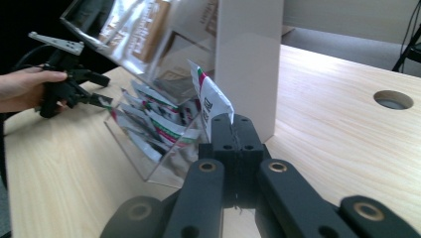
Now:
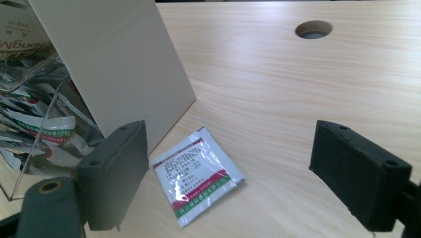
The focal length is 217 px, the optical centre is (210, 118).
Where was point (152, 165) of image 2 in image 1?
hidden
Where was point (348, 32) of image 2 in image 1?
out of view
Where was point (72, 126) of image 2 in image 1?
[196, 137]
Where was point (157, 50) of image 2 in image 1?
[266, 91]
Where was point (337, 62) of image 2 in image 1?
[416, 139]
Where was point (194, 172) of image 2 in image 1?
hidden
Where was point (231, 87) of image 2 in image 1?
[308, 133]
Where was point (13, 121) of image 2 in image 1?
[149, 119]
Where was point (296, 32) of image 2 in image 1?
[374, 97]
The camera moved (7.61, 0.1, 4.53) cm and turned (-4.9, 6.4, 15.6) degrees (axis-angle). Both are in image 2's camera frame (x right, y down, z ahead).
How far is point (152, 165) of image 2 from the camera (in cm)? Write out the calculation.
Match in image 1: hidden, so can't triangulate
Depth ~ 23.4 cm
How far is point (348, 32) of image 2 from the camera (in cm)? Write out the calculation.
Match in image 1: out of view, so can't triangulate
Depth ~ 28.7 cm
